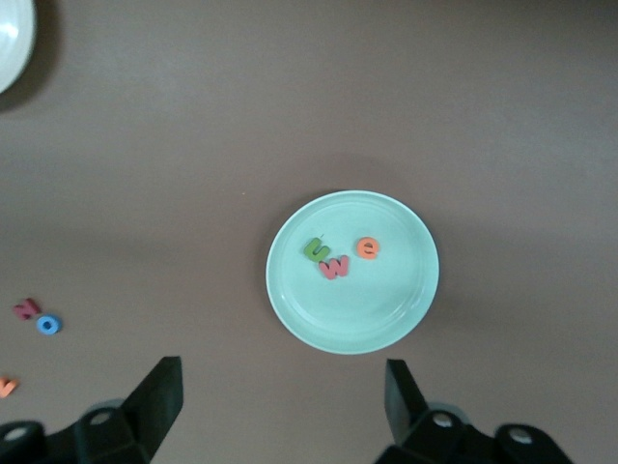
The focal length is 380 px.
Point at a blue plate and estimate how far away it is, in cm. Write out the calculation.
Position in the image: (357, 313)
Edges: (266, 272), (437, 272)
Size in the image = 437 − 266 = 171 px
True size ≈ 19.7 cm
Depth = focal length × true size ÷ size in the image = 380 × 19.7 ÷ 171 = 43.8 cm
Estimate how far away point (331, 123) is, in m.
0.41
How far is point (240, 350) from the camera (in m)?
0.48
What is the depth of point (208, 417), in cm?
50.5
